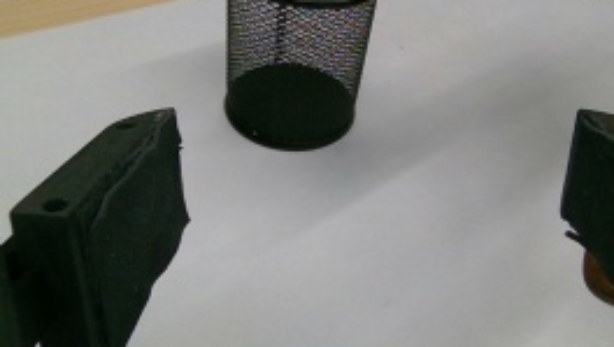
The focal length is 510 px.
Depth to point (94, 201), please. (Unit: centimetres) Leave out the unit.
7.3
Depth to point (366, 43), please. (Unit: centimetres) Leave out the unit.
27.9
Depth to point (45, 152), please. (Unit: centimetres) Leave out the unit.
28.3
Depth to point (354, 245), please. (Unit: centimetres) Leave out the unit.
25.7
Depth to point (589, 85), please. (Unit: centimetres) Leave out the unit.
38.4
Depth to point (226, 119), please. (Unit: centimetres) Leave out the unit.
31.6
